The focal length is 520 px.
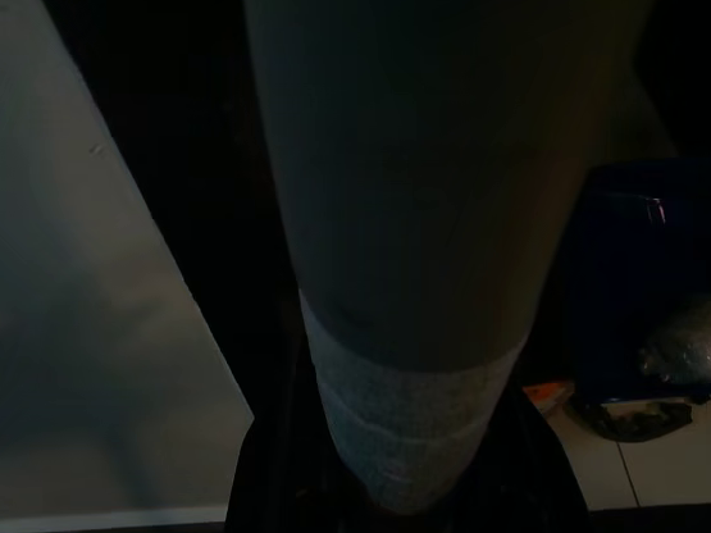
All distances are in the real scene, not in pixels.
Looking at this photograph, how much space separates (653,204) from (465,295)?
599 mm

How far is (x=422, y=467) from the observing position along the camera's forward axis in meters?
0.062

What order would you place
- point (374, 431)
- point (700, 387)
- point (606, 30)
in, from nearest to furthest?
point (606, 30), point (374, 431), point (700, 387)

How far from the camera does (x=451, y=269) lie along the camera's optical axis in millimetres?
48

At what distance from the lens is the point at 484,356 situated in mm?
52

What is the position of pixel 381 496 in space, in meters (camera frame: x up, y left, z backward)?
(-0.030, -0.003, -0.068)

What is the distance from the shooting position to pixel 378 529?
0.243 ft

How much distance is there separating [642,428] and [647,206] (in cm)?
30.2

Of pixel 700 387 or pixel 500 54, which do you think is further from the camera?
pixel 700 387

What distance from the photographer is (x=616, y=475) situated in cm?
64.2

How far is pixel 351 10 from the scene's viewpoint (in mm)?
39

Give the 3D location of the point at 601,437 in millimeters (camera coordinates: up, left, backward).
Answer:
(-223, -322, -672)

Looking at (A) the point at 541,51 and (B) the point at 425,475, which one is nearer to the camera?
(A) the point at 541,51

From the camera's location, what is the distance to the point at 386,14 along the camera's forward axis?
0.127 ft

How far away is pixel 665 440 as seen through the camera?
66.8 centimetres

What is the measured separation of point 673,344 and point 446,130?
0.507 metres

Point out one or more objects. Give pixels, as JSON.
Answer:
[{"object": "pale wrapped shaft", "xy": [410, 292]}, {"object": "dustpan", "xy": [665, 269]}]
